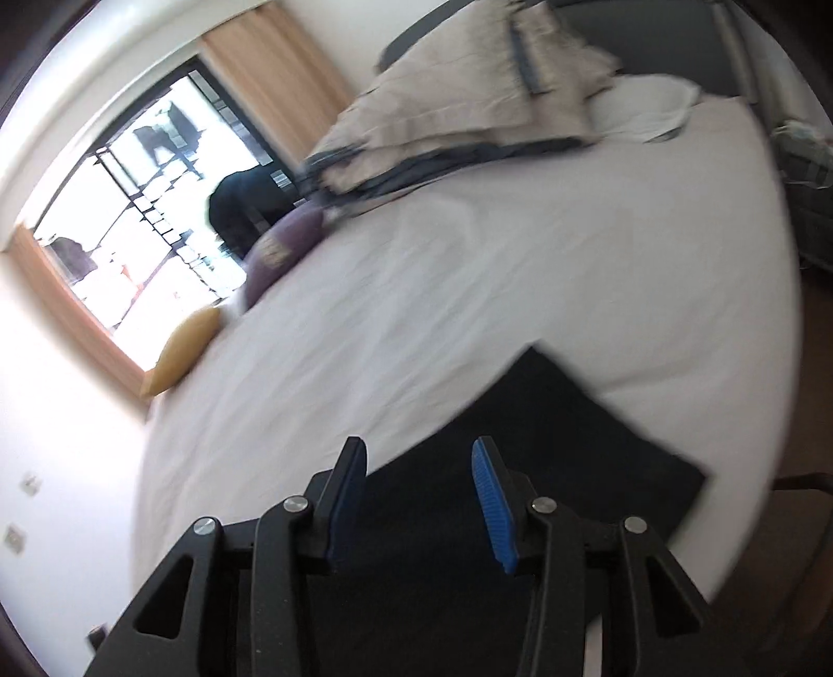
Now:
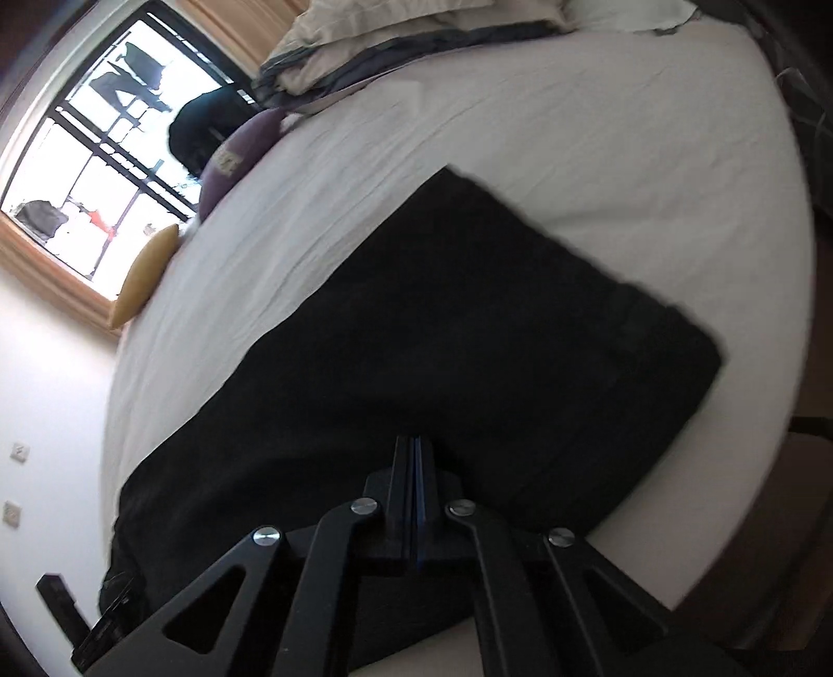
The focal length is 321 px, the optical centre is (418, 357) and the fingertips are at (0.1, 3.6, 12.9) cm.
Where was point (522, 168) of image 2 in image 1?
[581, 334]
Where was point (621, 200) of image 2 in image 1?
[651, 360]
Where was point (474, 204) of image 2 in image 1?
[551, 380]
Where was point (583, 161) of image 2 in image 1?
[624, 321]
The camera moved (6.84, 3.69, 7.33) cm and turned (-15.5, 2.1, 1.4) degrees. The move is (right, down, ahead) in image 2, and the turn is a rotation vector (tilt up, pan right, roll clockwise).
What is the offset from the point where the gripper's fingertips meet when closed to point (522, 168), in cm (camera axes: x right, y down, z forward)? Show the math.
Same point in image 1: (581, 334)
Lens distortion: too large to triangulate
Depth by eye ~ 20.4 cm
Right of the camera ~ 7.9 cm
Down from the camera ~ -14.4 cm
Offset = (right, down, depth) - fingertips = (7.9, -14.4, 20.4) - (0.1, 3.6, 12.9) = (7.8, -18.0, 7.5) cm
Between the fingers? no
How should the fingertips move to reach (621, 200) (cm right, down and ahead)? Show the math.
Same point in image 1: (651, 360)
Lens distortion: too large to triangulate
Depth by eye ~ 15.7 cm
Right of the camera ~ 13.0 cm
Down from the camera ~ -10.1 cm
Offset = (right, down, depth) - fingertips = (13.0, -10.1, 15.7) - (0.1, 3.6, 12.9) = (12.9, -13.7, 2.8) cm
Between the fingers? no
